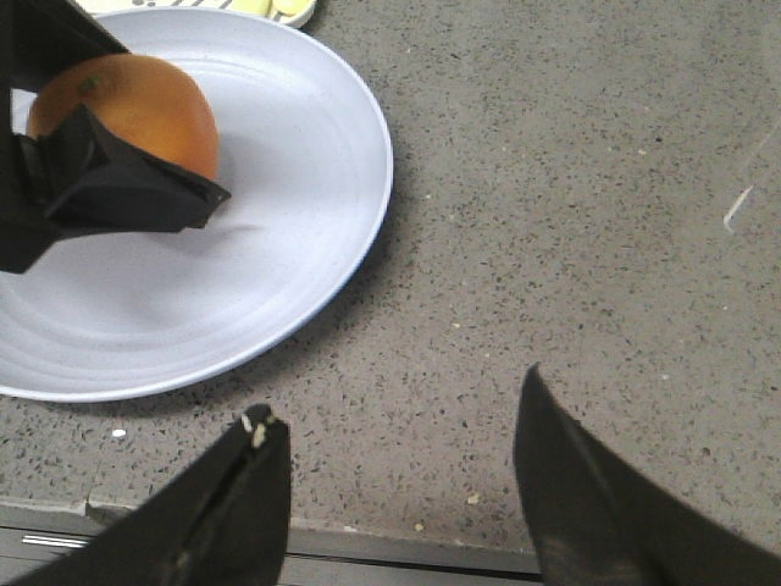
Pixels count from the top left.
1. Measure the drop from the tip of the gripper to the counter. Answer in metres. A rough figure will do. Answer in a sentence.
The fingertips are 0.12 metres off the counter.
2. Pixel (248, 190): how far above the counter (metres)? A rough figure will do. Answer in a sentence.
Relative to the counter, the height of pixel (248, 190) is 0.00 metres.
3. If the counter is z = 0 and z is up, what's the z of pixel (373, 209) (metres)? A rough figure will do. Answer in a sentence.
Measured up from the counter, pixel (373, 209) is at 0.02 metres.
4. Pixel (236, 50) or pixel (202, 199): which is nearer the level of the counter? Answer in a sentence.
The one that's lower is pixel (236, 50).
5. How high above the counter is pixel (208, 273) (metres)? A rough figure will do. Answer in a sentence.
Measured up from the counter, pixel (208, 273) is at 0.00 metres.
